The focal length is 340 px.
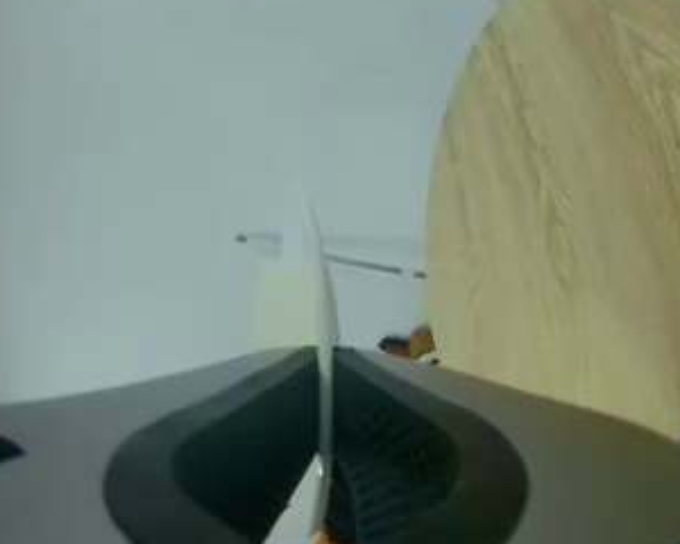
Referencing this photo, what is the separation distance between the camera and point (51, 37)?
2.351 feet

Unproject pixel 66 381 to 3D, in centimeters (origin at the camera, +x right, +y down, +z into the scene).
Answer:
(-118.1, 54.6, 129.9)

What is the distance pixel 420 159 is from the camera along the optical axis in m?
0.975

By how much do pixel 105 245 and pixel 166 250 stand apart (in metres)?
0.230

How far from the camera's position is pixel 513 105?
1.120 ft

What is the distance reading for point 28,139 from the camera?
2.803 ft

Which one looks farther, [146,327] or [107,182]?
[146,327]

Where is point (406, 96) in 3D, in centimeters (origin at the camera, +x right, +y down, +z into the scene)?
(19.8, -49.9, 88.8)

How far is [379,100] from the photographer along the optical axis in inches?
35.02

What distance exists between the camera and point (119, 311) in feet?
3.762

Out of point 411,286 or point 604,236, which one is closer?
point 604,236

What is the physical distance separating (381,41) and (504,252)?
763 millimetres

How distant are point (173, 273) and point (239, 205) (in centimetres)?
33.7

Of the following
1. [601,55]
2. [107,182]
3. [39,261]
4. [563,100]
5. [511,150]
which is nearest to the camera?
[601,55]

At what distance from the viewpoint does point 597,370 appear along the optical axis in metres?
0.231

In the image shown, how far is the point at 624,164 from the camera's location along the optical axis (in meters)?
0.199

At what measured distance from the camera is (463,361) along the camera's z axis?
0.472 meters

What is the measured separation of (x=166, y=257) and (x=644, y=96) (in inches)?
46.81

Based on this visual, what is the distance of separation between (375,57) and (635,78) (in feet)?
2.687

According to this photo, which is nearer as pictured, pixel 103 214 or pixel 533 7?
pixel 533 7

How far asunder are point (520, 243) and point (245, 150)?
81.6 cm

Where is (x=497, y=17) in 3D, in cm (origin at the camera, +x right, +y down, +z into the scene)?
(22.1, -33.4, 35.6)

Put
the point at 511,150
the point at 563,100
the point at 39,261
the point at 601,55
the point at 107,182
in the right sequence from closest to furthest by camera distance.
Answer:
the point at 601,55
the point at 563,100
the point at 511,150
the point at 107,182
the point at 39,261
